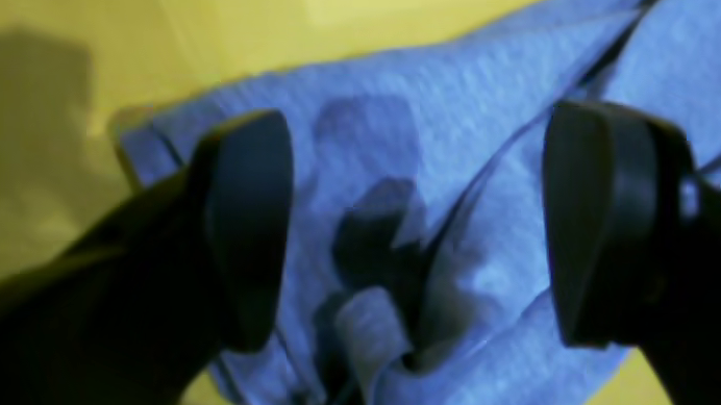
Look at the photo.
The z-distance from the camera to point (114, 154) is 18.7 cm.
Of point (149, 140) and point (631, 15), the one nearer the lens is point (149, 140).
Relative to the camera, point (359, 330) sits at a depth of 18.3 cm.
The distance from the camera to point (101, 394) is 7.2 cm.
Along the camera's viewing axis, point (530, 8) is 21.5 cm out.
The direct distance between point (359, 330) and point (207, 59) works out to 10.1 cm.
